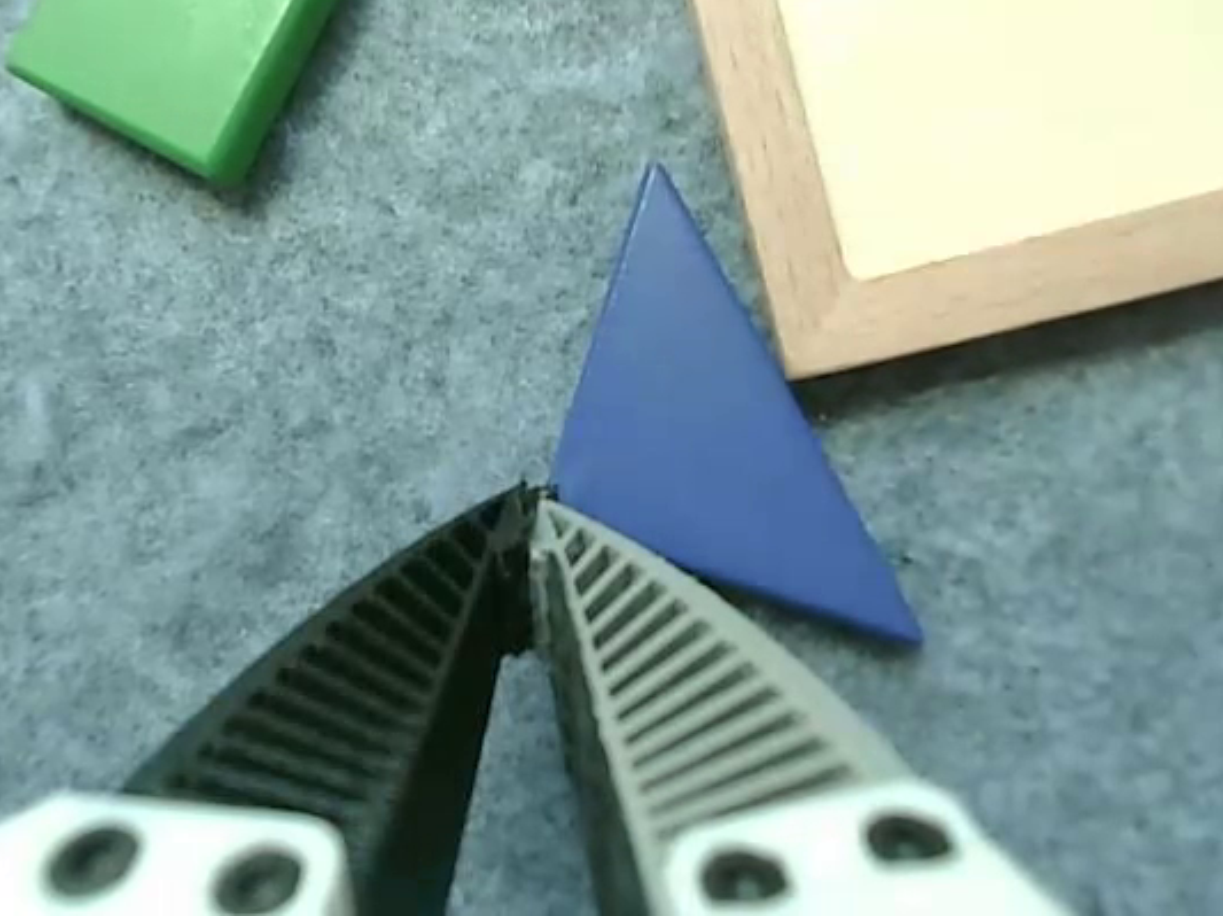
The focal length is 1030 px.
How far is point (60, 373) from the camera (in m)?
0.15
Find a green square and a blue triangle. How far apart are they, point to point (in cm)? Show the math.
Green square: at (184, 8), depth ≈ 13.6 cm
Blue triangle: at (689, 451), depth ≈ 12.5 cm
Offset in the image plane ≈ 8.6 cm
Depth offset = 13.6 - 12.5 = 1.1 cm
Total distance = sqrt(offset in the image plane^2 + depth offset^2) = sqrt(8.6^2 + 1.1^2) = 8.7 cm
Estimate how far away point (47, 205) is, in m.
0.15
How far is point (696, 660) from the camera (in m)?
0.10
